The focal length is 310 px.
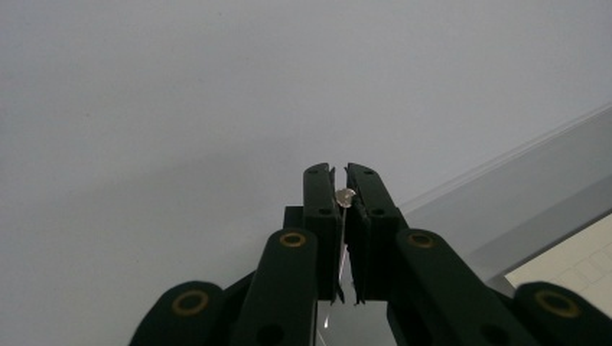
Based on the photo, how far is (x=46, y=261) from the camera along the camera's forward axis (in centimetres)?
12.3

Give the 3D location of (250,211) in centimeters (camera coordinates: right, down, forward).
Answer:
(-2.6, 1.7, 14.3)

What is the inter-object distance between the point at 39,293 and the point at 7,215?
0.036 m

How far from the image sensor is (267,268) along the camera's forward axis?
0.207ft

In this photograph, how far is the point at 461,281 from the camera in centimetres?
5.9

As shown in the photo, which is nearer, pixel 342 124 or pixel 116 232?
pixel 116 232

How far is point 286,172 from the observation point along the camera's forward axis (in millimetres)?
153

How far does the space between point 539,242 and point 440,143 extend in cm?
7.1

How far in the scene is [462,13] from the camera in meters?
0.217

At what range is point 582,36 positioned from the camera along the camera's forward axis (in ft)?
0.752

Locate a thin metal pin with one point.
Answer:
(344, 196)

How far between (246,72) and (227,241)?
91 millimetres

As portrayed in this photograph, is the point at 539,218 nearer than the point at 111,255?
No

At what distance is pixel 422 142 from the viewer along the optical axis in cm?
17.3

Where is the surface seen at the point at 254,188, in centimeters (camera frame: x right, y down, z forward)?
(-2.4, 0.7, 14.8)

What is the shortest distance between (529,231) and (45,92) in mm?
251

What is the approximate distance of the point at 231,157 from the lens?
5.95 inches
